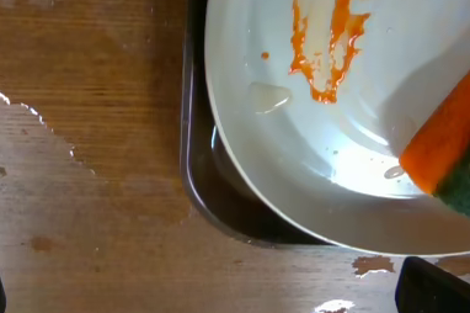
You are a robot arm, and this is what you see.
Carrying the small black tray at [224, 200] to the white plate at [315, 150] means a horizontal move to the right in the frame.
In image terms, the vertical direction the small black tray at [224, 200] must move to reach the white plate at [315, 150] is up.
